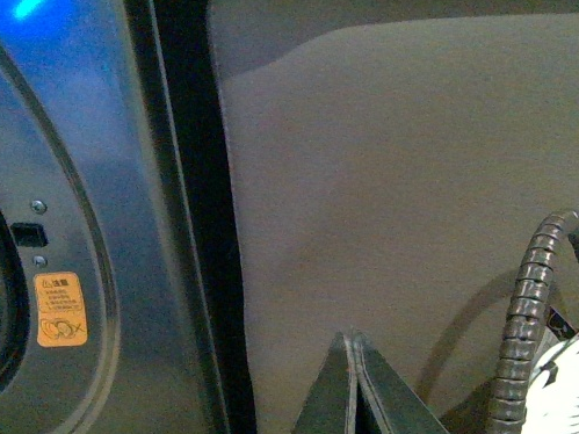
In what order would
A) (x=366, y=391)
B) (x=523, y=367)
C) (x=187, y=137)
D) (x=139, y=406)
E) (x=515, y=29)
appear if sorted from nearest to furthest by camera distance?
(x=366, y=391), (x=523, y=367), (x=515, y=29), (x=187, y=137), (x=139, y=406)

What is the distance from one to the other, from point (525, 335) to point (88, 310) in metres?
0.258

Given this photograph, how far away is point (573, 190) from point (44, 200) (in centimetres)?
29.1

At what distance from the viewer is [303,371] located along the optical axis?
332mm

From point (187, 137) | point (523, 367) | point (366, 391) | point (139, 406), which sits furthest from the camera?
point (139, 406)

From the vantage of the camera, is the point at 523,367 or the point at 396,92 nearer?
the point at 523,367

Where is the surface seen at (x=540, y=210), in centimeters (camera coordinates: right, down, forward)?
(13.9, -0.4, 25.1)

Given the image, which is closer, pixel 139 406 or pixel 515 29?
pixel 515 29

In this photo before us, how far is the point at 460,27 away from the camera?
8.43 inches

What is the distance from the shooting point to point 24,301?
30.5 centimetres

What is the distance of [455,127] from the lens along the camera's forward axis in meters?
0.235

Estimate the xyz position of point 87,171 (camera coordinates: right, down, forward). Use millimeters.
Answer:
(-106, -24, 247)

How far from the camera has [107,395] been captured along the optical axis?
0.327 metres

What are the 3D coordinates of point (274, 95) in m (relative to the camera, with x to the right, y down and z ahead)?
(-0.008, -0.062, 0.240)

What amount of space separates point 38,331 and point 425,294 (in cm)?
26.0

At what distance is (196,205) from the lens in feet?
0.918

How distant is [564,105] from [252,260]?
0.629 feet

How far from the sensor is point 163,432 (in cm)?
34.0

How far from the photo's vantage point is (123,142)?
0.776 ft

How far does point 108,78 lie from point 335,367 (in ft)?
0.621

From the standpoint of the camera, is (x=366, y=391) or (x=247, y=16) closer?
(x=366, y=391)

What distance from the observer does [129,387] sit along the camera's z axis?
0.322 m

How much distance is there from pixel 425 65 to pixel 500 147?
0.059 meters
